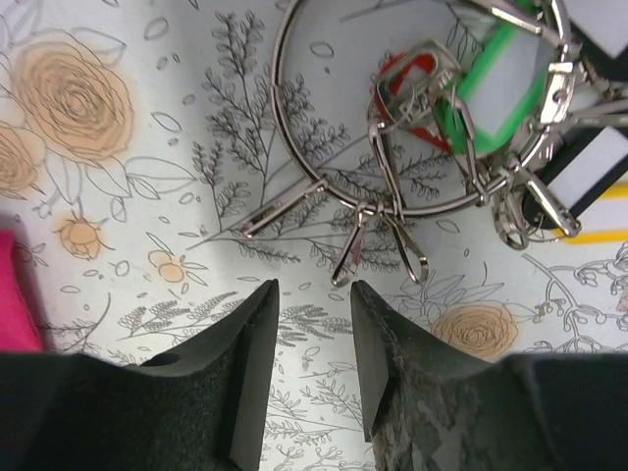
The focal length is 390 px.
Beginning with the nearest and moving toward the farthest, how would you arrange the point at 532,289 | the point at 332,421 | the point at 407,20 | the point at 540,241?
the point at 407,20 < the point at 540,241 < the point at 532,289 < the point at 332,421

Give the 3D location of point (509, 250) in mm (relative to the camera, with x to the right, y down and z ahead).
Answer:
(75, 4, 149)

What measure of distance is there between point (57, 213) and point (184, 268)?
0.053 metres

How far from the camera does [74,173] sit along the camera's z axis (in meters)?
0.141

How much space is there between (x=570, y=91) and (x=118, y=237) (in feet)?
0.535

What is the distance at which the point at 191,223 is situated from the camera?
0.491ft

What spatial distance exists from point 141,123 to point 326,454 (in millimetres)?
211

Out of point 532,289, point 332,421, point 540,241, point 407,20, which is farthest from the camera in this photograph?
point 332,421

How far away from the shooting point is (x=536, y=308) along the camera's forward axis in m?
0.164

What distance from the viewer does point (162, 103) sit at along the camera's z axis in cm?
12.6

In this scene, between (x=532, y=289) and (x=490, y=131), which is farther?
(x=532, y=289)

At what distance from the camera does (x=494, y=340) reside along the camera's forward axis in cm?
17.5

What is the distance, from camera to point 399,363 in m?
0.072

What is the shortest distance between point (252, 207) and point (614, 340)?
0.171 metres

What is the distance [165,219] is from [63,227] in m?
0.044

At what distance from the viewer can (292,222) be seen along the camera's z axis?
0.147 metres

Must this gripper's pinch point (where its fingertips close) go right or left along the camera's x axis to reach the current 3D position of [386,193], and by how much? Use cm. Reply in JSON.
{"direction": "right", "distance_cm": 2.5}

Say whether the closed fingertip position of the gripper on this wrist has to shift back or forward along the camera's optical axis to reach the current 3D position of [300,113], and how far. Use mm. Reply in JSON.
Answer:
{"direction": "back", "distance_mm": 24}

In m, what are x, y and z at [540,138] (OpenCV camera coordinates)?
(0.064, -0.029, 0.110)

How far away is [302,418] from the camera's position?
0.215 m

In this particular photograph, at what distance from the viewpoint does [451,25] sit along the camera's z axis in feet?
0.359

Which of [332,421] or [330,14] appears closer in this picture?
[330,14]

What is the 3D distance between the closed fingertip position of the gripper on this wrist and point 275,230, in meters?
0.027

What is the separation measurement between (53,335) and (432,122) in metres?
0.198

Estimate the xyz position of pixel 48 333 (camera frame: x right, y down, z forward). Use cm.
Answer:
(-13.3, 4.6, 18.8)

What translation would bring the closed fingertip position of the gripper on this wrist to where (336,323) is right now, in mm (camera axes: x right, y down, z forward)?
(9, 19, 25)

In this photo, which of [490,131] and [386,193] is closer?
[490,131]
